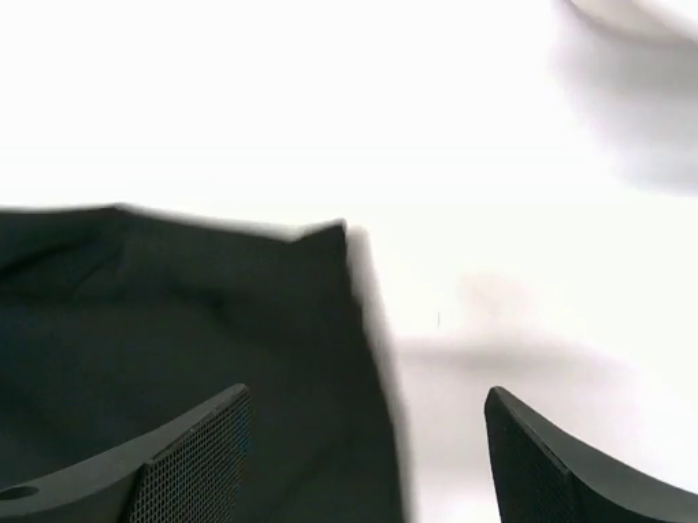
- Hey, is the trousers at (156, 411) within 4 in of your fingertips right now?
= No.
